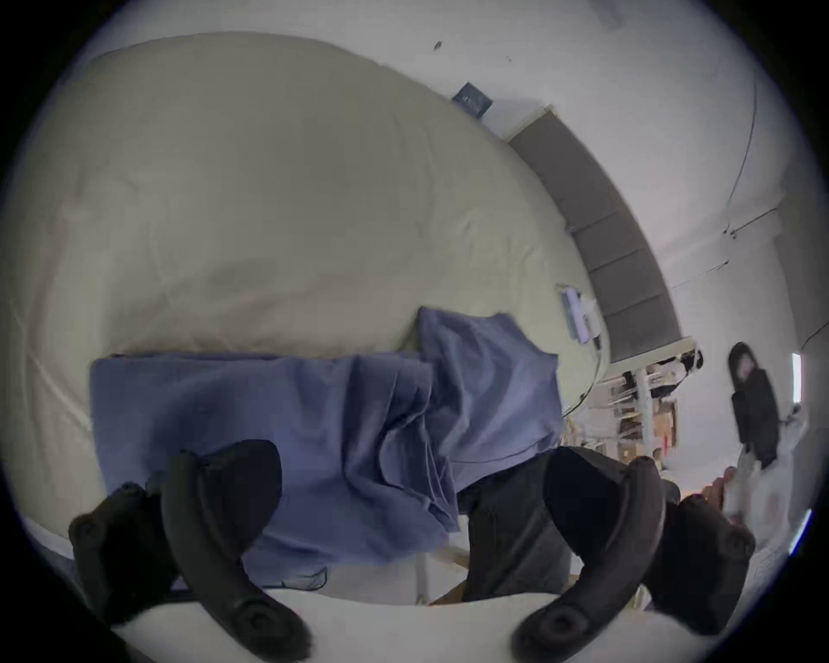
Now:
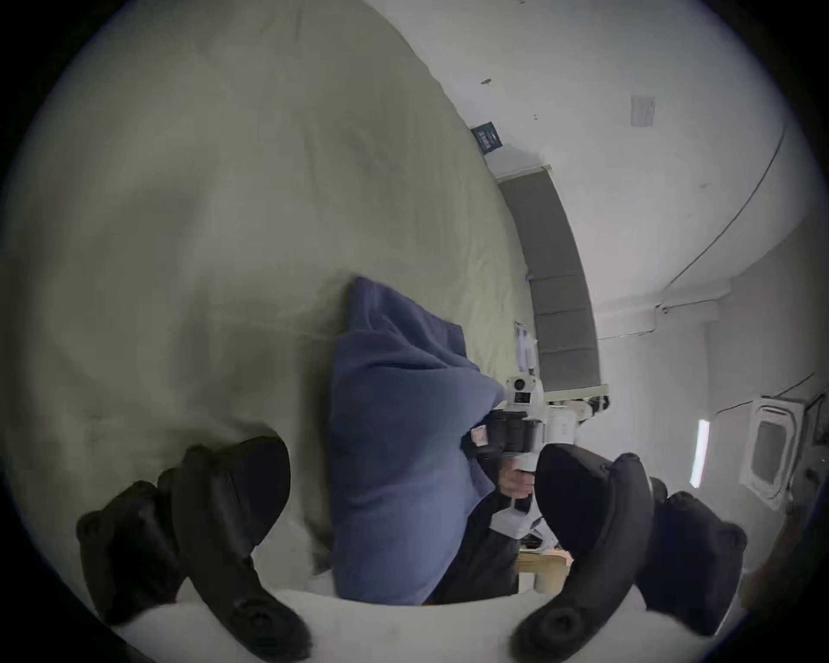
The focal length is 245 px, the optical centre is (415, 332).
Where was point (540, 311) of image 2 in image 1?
[593, 265]
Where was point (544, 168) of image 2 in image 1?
[547, 110]
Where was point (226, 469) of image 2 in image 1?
on the gripper
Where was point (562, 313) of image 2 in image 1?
[618, 261]
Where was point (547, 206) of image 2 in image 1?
[564, 148]
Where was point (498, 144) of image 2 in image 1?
[488, 102]
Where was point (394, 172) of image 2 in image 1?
[260, 174]
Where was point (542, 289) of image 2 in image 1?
[588, 240]
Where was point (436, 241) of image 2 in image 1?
[338, 217]
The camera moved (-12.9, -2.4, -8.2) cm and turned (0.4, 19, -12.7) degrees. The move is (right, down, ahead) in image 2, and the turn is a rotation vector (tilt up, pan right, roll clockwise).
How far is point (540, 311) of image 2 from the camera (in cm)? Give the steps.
In image 1: (593, 265)
Lens distortion: too large to triangulate
Estimated depth ≈ 95.2 cm
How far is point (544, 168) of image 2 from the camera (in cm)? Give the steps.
In image 1: (547, 110)
Lens distortion: too large to triangulate
Estimated depth ≈ 101.8 cm
